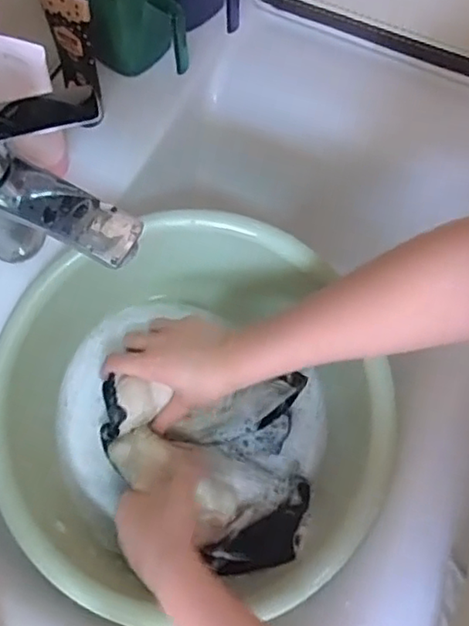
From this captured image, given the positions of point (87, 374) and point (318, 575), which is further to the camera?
point (87, 374)

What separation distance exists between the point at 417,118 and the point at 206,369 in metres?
0.343

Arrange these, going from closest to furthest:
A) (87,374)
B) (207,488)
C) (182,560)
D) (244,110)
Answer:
(182,560), (207,488), (87,374), (244,110)

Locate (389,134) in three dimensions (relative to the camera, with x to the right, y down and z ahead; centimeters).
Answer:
(15.5, -18.1, 62.9)

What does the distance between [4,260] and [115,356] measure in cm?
12.8

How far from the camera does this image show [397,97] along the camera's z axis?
62.7 cm

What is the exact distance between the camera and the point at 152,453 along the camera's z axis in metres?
0.523

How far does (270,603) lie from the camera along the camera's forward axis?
462mm

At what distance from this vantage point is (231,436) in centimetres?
56.7

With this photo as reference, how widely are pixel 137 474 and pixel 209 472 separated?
2.49 inches

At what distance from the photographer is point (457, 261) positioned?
360 millimetres

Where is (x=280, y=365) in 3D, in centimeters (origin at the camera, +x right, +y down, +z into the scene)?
(3.3, 3.8, 46.1)

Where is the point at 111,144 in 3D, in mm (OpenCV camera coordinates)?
(-118, -161, 575)

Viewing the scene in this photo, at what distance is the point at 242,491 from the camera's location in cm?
54.4

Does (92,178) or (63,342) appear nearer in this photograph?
(92,178)

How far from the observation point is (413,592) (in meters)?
0.463

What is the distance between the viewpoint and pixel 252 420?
568 millimetres

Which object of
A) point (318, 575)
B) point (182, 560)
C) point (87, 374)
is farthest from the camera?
point (87, 374)

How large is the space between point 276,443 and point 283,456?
0.013 meters

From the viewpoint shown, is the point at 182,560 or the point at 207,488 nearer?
the point at 182,560

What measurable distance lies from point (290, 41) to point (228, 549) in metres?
0.494

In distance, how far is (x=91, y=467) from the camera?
55.9 cm

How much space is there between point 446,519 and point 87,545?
276 millimetres
